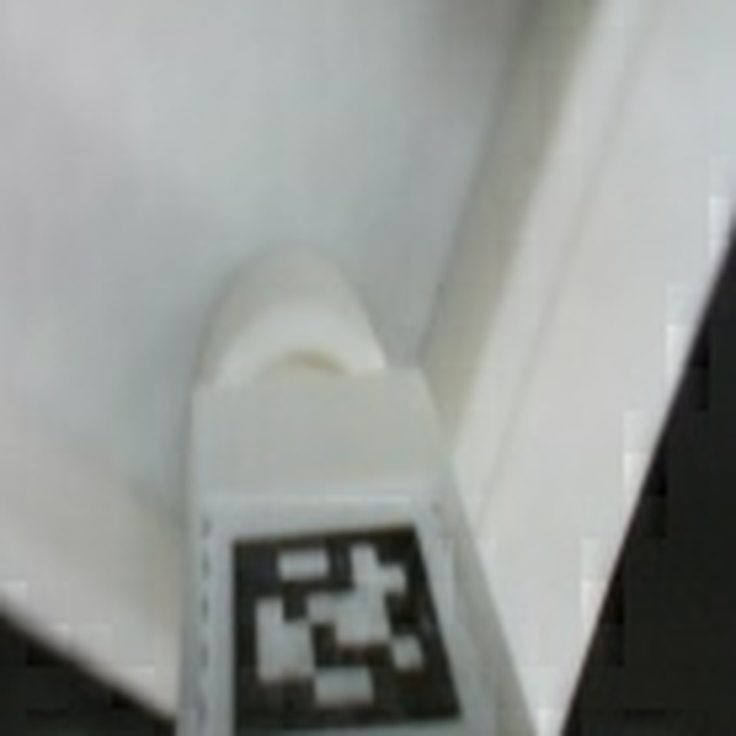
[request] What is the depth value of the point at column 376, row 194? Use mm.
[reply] It's 148 millimeters away.
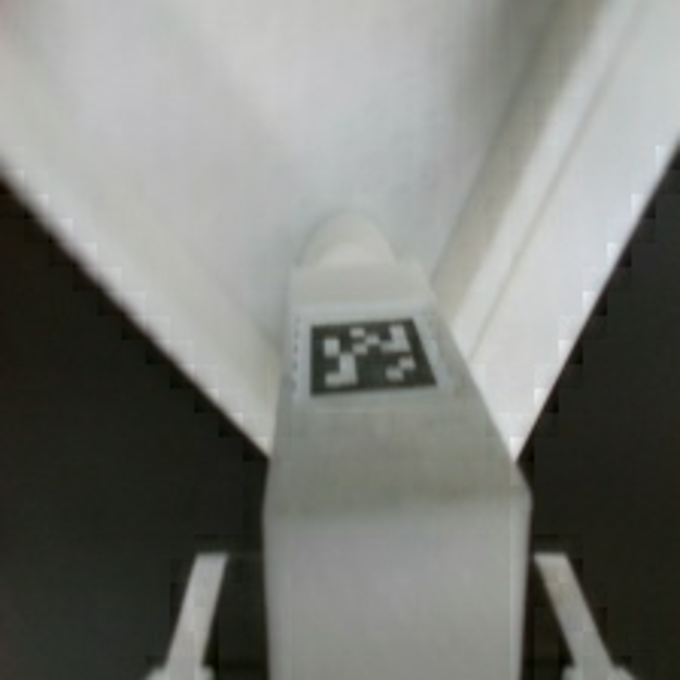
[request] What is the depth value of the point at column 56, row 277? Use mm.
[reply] It's 148 millimeters away.
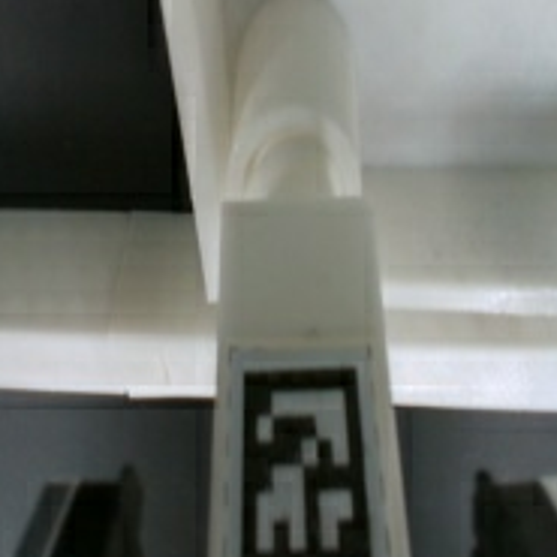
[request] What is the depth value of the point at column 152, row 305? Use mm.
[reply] It's 142 millimeters away.
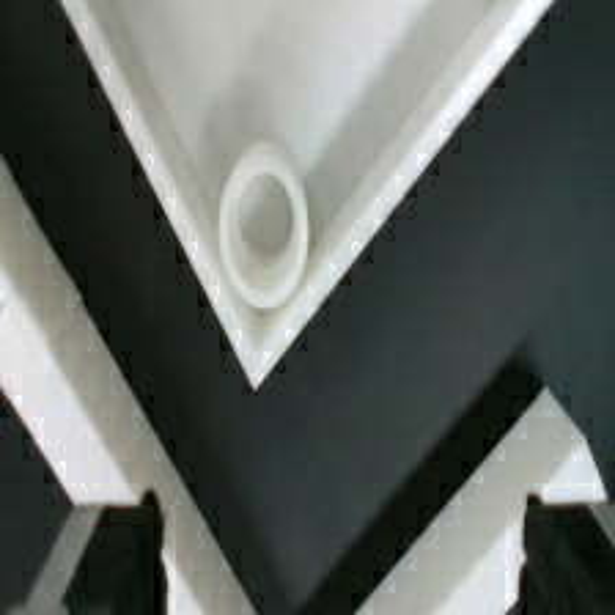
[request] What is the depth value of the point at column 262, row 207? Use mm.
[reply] It's 184 millimeters away.
